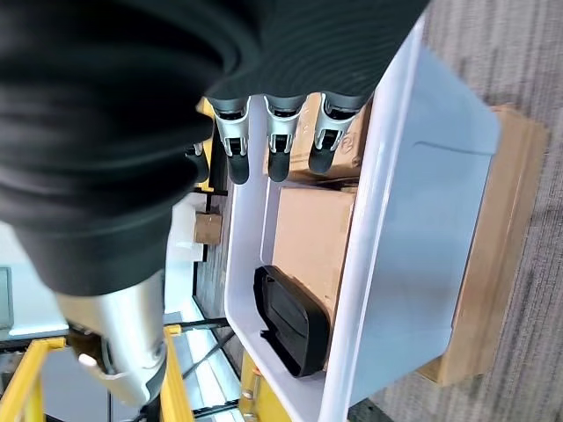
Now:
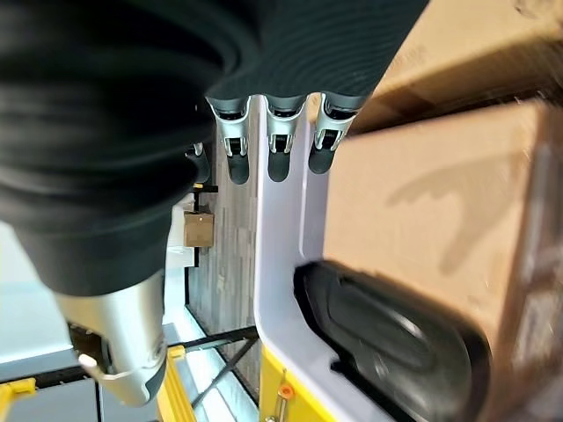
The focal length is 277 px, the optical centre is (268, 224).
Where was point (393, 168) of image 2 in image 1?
[310, 212]
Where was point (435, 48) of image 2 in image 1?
hidden
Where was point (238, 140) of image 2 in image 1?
on the gripper
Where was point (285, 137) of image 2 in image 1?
on the gripper
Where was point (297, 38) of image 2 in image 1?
on the gripper
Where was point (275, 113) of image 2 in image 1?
on the gripper
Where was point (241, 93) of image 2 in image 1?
on the gripper
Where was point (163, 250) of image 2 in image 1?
on the gripper
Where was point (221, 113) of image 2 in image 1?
on the gripper
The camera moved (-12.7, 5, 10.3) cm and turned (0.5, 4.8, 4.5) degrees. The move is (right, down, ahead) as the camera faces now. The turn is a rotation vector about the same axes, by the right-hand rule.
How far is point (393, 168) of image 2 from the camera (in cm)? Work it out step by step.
In image 1: (310, 212)
Lens distortion: small
Without the rotation = (310, 212) rotated by (-0.5, -4.8, -4.5) degrees = (286, 212)
Parallax in x = 286 − 393 = -107 px
Pixels from centre = 286 − 268 = 18 px
Depth = (focal length × move right − pixels from centre × move ahead) / parallax = (277 × (-12.7) − 18 × 10.3) / (-107) = (-3517.9 − 185.4) / (-107) = -3703.3 / (-107) = 34.6 cm
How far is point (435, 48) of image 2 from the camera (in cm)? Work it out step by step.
In image 1: hidden, so can't triangulate
Depth ≈ 25.9 cm
